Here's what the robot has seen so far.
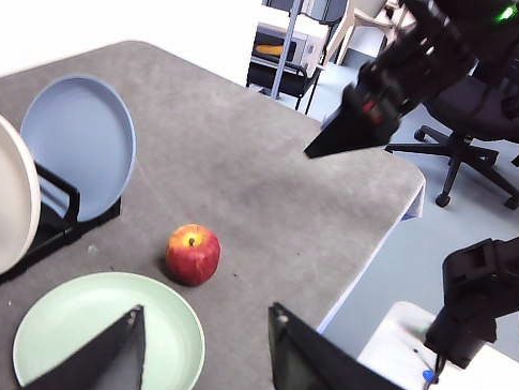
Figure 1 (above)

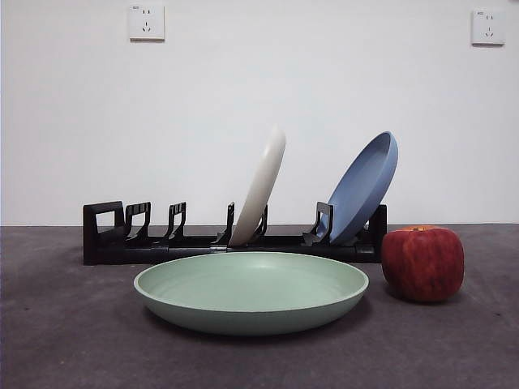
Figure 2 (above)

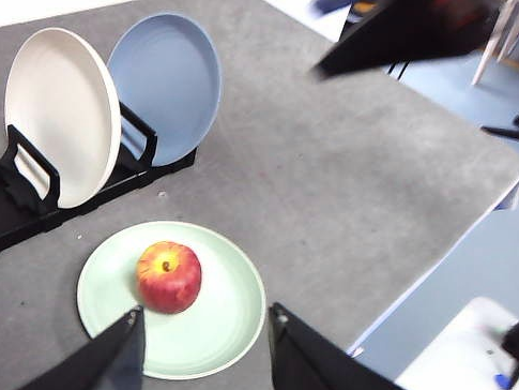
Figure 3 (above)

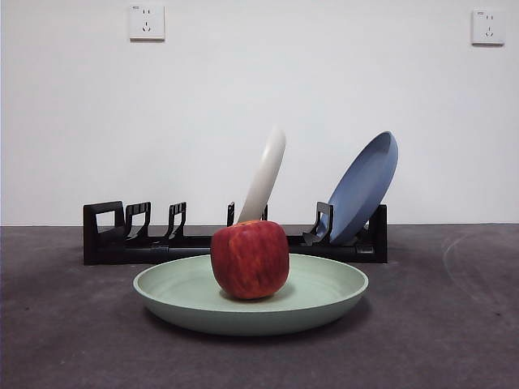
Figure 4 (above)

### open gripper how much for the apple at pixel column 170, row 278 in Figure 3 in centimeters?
6.8 centimeters

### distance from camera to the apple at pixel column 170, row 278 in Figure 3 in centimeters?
48.6 centimeters

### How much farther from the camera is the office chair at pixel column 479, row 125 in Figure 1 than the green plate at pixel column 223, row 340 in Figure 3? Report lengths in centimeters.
168.3 centimeters

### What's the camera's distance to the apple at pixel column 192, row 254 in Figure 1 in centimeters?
59.4 centimeters

